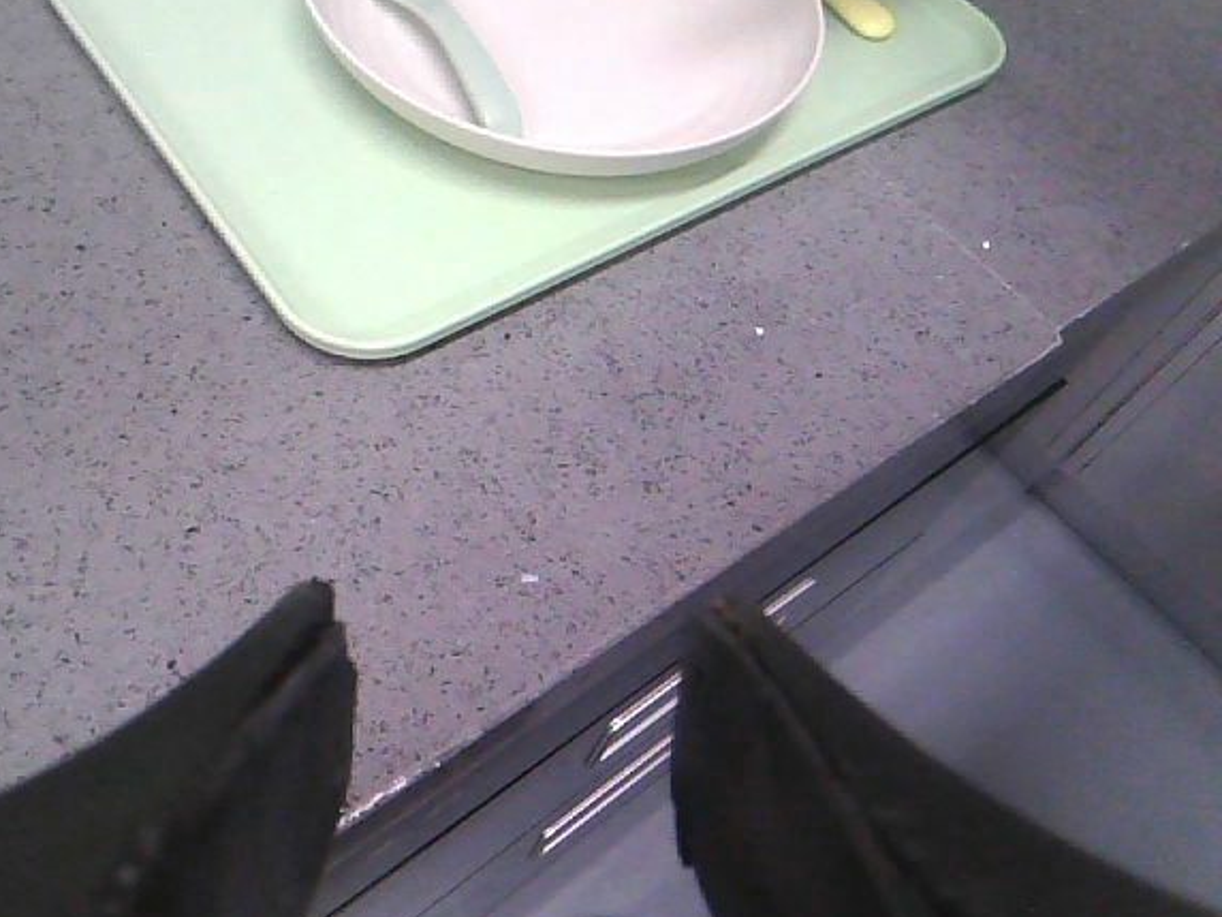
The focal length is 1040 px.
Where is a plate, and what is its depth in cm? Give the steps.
Location: (646, 63)
Endpoints: (345, 65), (815, 65)
Size in pixels = 815 - 345 = 470 px
Real size ~ 19.0 cm
Depth = focal length * real size / size in pixels = 1040 * 19.0 / 470 = 42.0 cm
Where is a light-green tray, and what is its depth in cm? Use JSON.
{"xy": [383, 238], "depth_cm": 38.3}
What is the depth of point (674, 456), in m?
0.351
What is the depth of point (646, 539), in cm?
33.2
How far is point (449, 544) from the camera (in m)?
0.321
